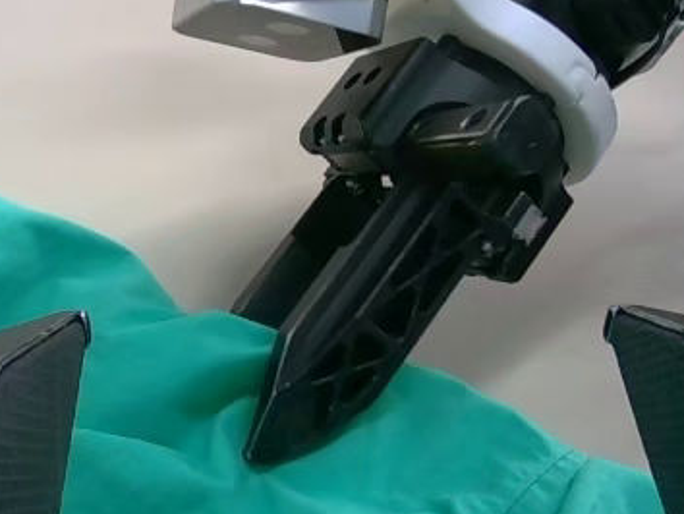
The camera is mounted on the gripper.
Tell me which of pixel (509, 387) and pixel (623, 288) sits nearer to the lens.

Pixel (509, 387)

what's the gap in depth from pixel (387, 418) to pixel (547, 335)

0.029 m

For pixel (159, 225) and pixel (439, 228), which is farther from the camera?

Pixel (159, 225)

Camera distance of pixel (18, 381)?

0.073 m

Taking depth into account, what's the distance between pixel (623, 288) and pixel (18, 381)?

0.193 m

